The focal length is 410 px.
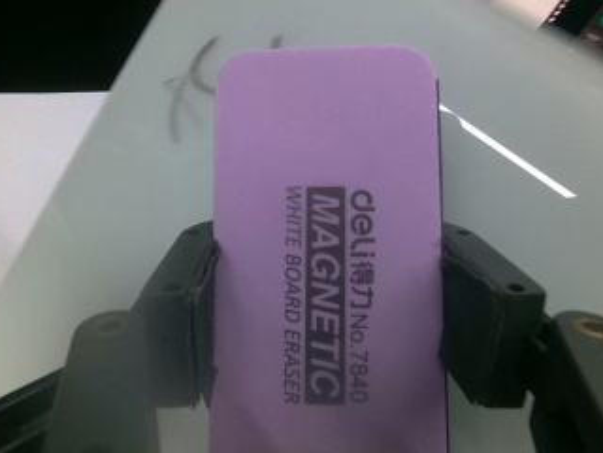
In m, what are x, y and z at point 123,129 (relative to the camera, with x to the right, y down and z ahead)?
(-0.078, -0.043, 0.176)

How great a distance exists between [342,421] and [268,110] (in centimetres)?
6.9

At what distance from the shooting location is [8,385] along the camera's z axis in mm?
210

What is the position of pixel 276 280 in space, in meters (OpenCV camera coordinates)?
(-0.006, 0.012, 0.089)

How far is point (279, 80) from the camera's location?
3.61 inches

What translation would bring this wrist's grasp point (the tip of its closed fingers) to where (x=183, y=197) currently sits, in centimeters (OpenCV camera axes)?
(-5.1, -1.8, 4.6)

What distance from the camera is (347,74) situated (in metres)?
0.090

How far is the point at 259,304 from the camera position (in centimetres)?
8.9

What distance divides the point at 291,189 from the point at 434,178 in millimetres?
31

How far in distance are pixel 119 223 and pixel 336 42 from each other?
116mm

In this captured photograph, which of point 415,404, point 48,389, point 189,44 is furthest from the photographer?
point 189,44

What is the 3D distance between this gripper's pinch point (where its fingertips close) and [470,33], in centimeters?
7.8

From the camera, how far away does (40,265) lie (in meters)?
0.202

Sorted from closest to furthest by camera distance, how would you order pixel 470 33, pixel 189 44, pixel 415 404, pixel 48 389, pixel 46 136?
pixel 48 389
pixel 415 404
pixel 470 33
pixel 189 44
pixel 46 136

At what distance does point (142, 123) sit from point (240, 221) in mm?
105

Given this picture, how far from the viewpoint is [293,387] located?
88mm

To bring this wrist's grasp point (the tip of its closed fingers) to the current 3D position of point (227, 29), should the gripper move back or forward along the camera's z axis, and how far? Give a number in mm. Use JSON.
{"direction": "forward", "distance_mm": 38}

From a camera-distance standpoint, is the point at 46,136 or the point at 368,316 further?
the point at 46,136

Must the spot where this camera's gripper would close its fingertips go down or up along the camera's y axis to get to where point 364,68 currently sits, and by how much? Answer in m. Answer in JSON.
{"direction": "up", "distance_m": 0.041}

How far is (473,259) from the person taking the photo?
0.081 meters

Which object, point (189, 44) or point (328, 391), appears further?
point (189, 44)

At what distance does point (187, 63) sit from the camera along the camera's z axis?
0.159 m

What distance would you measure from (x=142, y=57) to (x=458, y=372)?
0.167 meters

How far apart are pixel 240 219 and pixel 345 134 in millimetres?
30

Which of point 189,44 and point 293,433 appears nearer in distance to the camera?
point 293,433

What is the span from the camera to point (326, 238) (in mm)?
89

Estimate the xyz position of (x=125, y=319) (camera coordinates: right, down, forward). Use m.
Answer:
(-0.030, 0.016, 0.068)
